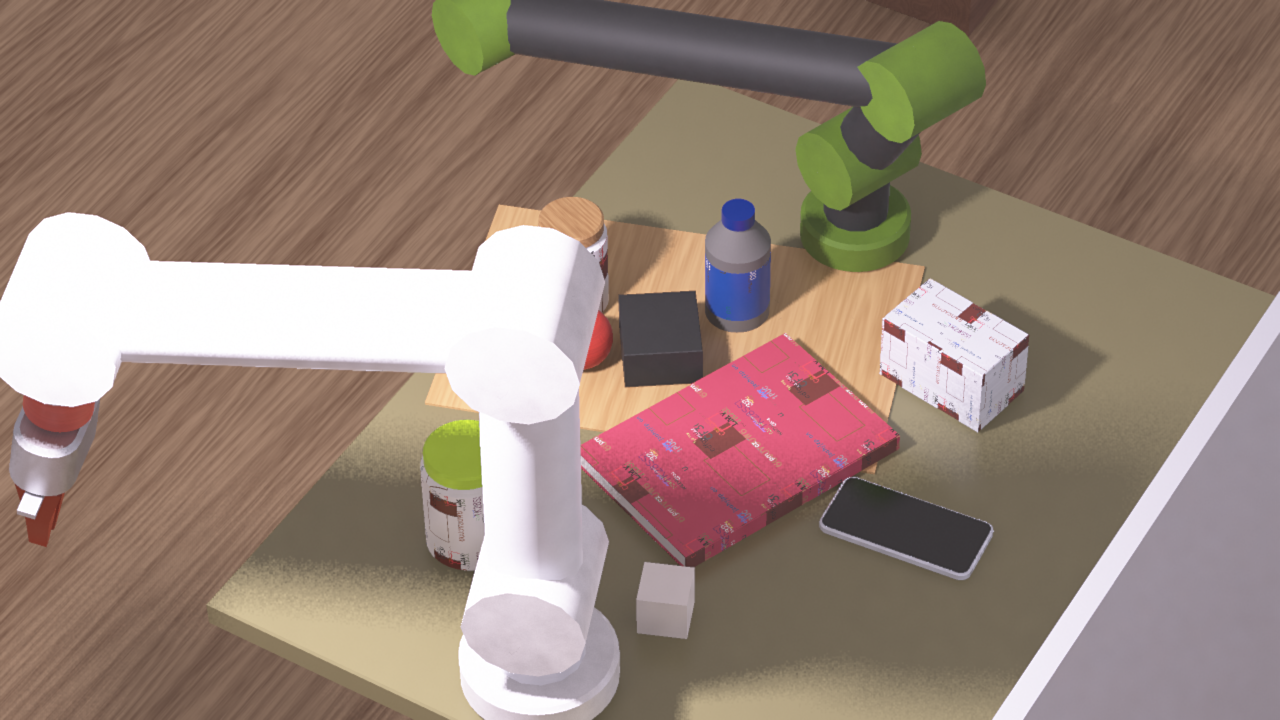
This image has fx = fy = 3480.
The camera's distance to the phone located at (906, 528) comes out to 302 cm.
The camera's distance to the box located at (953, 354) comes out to 307 cm.
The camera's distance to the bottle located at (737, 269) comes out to 314 cm.
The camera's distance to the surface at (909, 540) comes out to 301 cm.
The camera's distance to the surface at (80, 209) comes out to 450 cm.
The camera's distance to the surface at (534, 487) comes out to 269 cm.
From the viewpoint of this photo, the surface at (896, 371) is 314 cm away.
